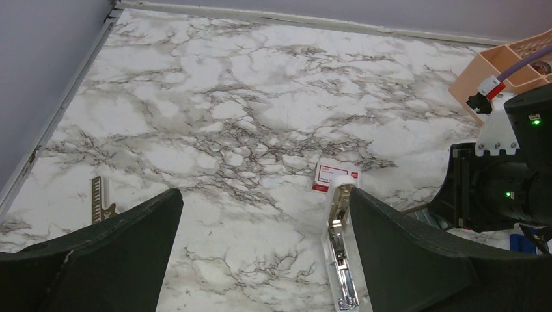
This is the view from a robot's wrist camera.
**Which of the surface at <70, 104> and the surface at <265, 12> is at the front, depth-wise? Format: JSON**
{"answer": "surface at <70, 104>"}

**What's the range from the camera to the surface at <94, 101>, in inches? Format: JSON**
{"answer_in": 18.6}

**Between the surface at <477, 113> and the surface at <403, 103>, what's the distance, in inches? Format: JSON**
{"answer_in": 8.6}

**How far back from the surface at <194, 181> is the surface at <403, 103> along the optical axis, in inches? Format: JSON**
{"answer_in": 4.1}

